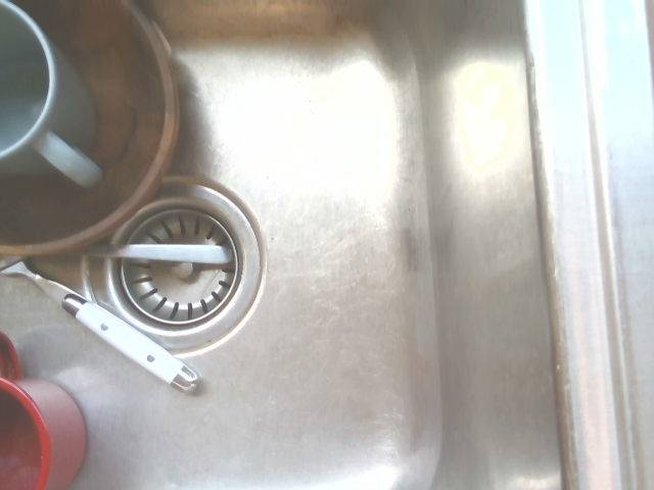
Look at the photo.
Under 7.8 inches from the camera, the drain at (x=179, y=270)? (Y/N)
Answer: N
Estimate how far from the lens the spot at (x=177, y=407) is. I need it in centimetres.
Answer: 40.7 centimetres
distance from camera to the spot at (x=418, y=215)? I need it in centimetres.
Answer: 41.1 centimetres
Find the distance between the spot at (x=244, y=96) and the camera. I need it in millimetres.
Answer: 420 millimetres
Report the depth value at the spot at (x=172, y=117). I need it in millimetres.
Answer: 367 millimetres
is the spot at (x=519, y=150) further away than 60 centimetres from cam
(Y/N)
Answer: N
